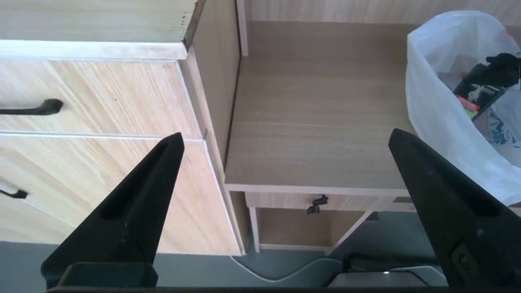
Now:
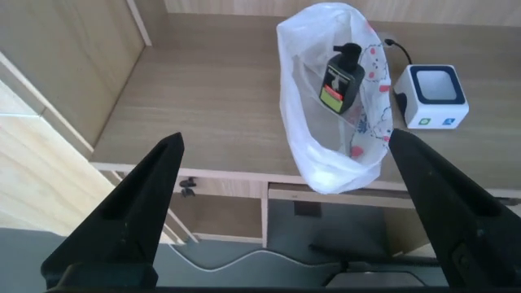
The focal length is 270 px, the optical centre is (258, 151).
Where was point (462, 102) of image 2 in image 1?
out of view
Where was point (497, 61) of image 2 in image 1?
out of view
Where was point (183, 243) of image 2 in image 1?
[245, 254]
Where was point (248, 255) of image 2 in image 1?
[311, 263]
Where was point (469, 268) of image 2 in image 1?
on the gripper
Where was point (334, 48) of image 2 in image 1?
[488, 59]
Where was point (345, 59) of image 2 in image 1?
[493, 69]
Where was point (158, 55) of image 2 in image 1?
[258, 67]
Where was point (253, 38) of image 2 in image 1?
[349, 46]
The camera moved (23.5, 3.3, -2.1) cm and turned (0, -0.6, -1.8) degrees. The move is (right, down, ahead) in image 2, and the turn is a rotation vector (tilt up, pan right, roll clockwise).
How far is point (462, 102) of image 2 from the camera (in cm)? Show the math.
In image 1: out of view, so can't triangulate
Depth ~ 45.1 cm
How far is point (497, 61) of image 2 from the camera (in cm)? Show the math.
In image 1: out of view, so can't triangulate
Depth ~ 59.2 cm
